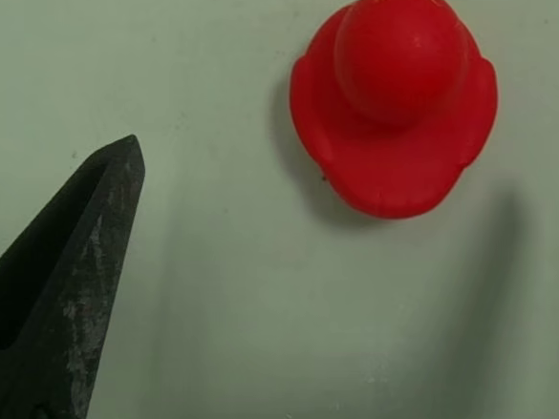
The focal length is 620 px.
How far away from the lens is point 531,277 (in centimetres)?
15.3

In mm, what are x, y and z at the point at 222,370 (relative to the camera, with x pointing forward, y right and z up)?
(166, -15, -42)

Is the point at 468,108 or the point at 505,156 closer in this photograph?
the point at 468,108

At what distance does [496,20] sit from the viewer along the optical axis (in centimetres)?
14.5

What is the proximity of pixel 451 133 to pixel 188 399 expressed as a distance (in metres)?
0.099

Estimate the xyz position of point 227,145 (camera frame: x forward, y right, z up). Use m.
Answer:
(0.157, -0.013, 0.016)

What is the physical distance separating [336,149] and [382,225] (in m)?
0.032

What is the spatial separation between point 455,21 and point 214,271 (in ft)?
0.284

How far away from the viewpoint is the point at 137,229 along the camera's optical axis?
163mm

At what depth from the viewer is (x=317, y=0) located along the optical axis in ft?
0.491

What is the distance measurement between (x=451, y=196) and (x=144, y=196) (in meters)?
0.078

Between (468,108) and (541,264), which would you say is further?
(541,264)

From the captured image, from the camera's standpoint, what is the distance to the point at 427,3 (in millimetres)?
111

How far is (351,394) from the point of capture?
6.42 inches

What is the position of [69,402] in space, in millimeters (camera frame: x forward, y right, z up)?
(86, -28, -26)

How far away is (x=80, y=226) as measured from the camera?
0.314 ft

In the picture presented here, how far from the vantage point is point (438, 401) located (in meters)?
0.161

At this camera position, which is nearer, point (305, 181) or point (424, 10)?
point (424, 10)

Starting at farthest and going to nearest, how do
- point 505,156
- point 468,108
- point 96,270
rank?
point 505,156 > point 468,108 > point 96,270

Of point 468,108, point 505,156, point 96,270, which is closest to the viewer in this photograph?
point 96,270

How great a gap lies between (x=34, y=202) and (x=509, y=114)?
12.3cm

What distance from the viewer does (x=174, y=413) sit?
6.66 inches

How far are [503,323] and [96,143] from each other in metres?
0.114
